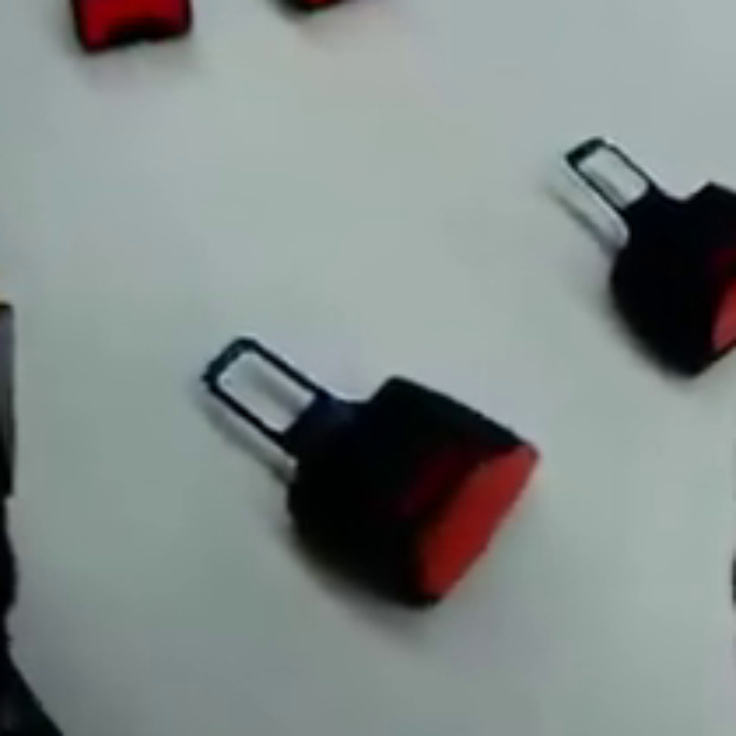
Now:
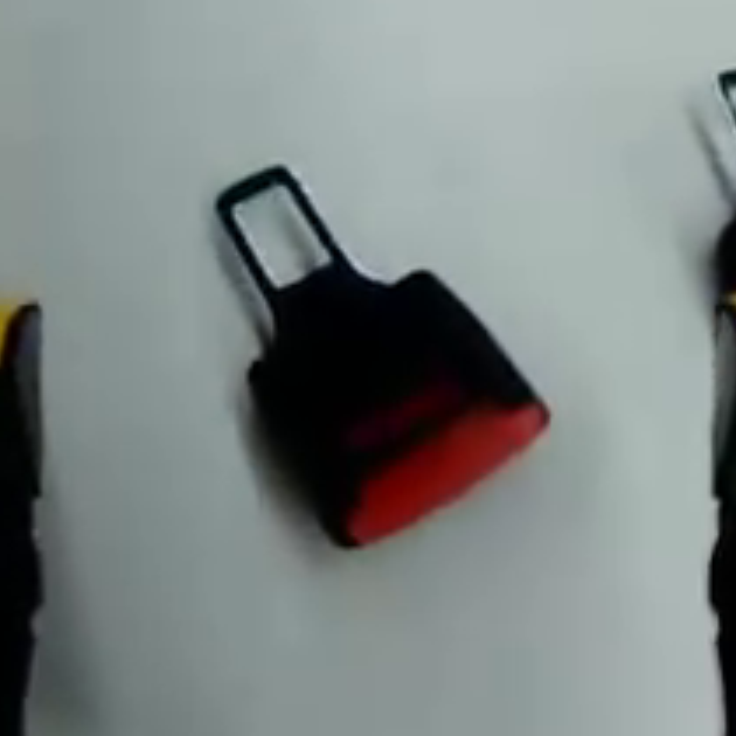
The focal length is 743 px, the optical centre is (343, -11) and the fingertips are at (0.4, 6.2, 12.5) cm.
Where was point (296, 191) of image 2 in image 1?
[263, 352]
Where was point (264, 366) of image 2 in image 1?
[298, 489]
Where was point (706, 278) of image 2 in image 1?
[608, 311]
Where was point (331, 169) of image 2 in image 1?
[281, 325]
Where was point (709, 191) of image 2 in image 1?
[587, 245]
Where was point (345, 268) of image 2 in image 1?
[327, 399]
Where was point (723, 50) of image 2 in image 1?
[560, 131]
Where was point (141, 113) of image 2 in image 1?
[105, 323]
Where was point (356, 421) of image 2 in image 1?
[402, 495]
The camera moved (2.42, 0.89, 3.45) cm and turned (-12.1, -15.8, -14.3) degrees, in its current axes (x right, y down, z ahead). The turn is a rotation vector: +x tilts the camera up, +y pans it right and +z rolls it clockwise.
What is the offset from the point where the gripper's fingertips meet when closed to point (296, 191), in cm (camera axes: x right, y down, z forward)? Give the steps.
In image 1: (263, 352)
Lens distortion: too large to triangulate
Depth ≈ 17.3 cm
Right of the camera = (x − centre x) × depth ÷ focal length = (296 − 343) × 17.3 ÷ 743 = -1.1 cm
Down from the camera = (y − centre y) × depth ÷ focal length = (191 − (-11)) × 17.3 ÷ 743 = 4.7 cm
From the fingertips = (right, down, depth) − fingertips = (-1.1, 4.7, 17.3) − (0.4, 6.2, 12.5) = (-1.5, -1.5, 4.8) cm
Between the fingers? no
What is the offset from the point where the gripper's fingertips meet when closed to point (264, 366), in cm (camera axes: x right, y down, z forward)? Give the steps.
In image 1: (298, 489)
Lens distortion: too large to triangulate
Depth ≈ 13.9 cm
Right of the camera ≈ -1.6 cm
Down from the camera ≈ 7.8 cm
From the fingertips = (right, down, depth) − fingertips = (-1.6, 7.8, 13.9) − (0.4, 6.2, 12.5) = (-2.0, 1.6, 1.4) cm
Between the fingers? maybe
